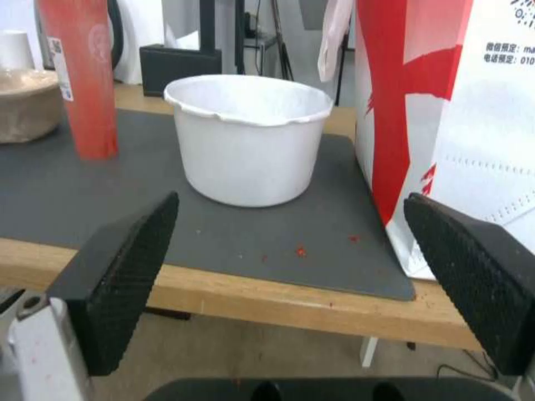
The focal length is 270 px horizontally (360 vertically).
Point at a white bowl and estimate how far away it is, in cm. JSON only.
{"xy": [249, 130], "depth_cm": 28.5}
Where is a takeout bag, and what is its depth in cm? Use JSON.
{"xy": [444, 68], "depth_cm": 19.8}
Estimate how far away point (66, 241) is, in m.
0.27
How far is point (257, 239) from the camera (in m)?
0.30
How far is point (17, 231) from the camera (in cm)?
27.6
